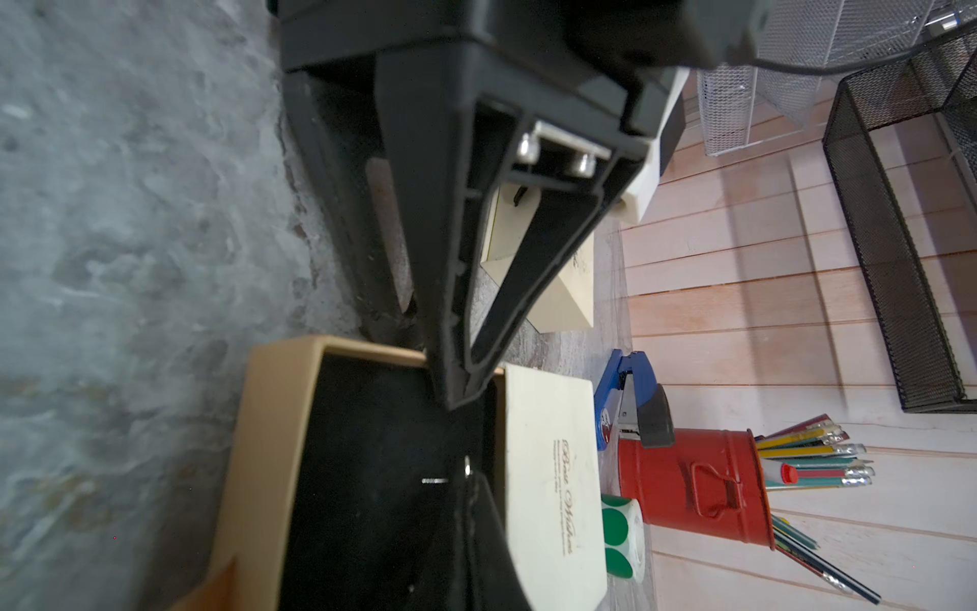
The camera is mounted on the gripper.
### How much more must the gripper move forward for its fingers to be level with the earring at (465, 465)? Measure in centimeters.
0.8 centimeters ahead.

